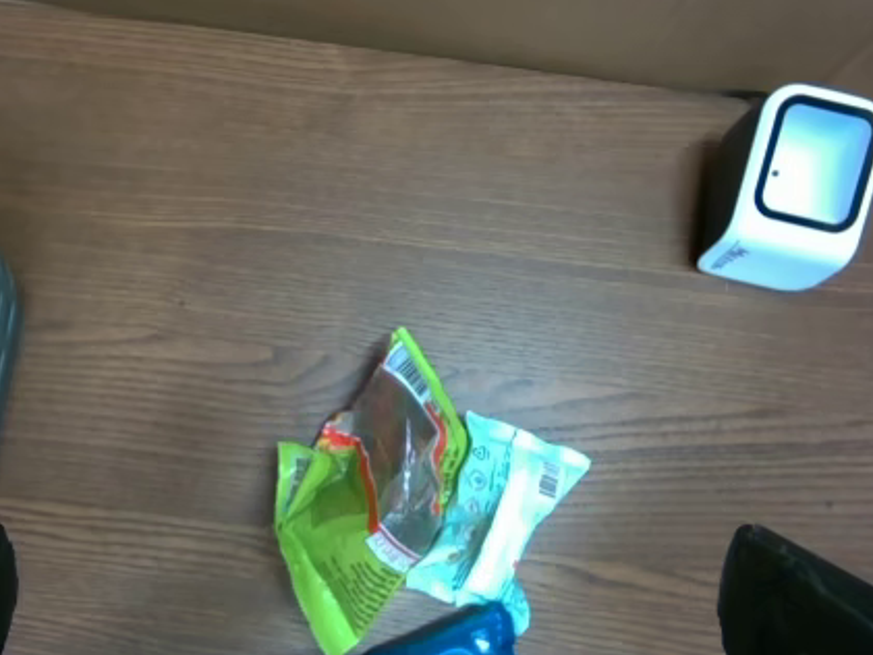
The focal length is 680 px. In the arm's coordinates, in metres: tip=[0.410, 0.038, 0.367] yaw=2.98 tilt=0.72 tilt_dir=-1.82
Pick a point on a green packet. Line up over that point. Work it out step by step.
Green packet: pixel (363, 490)
Spot straight below the gripper: (315, 518)
Offset right in the picture ~ 0.029 m
Offset up in the picture ~ 0.017 m
Picture right, in the arm's axes = (cos(yaw), sin(yaw)) = (cos(2.98), sin(2.98)) = (-0.987, 0.161)
Picture up, in the arm's axes = (-sin(yaw), cos(yaw)) = (-0.161, -0.987)
Move = offset right * picture right + offset up * picture up = 0.029 * (-0.987, 0.161) + 0.017 * (-0.161, -0.987) = (-0.031, -0.012) m
New position = tip + move = (0.410, 0.038) + (-0.031, -0.012) = (0.379, 0.026) m
Distance to move = sqrt((-0.031)**2 + (-0.012)**2) = 0.033 m
Lined up before the move (within 0.02 m)? 0.033 >= 0.02, so no
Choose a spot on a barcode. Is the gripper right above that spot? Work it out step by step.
Barcode: pixel (548, 465)
Spot straight below the gripper: (315, 518)
Offset right in the picture ~ 0.151 m
Offset up in the picture ~ 0.035 m
Picture right, in the arm's axes = (cos(yaw), sin(yaw)) = (cos(2.98), sin(2.98)) = (-0.987, 0.161)
Picture up, in the arm's axes = (-sin(yaw), cos(yaw)) = (-0.161, -0.987)
Move = offset right * picture right + offset up * picture up = 0.151 * (-0.987, 0.161) + 0.035 * (-0.161, -0.987) = (-0.155, -0.010) m
New position = tip + move = (0.410, 0.038) + (-0.155, -0.010) = (0.255, 0.028) m
Distance to move = sqrt((-0.155)**2 + (-0.010)**2) = 0.155 m
Lined up (within 0.02 m)? 0.155 >= 0.02, so no
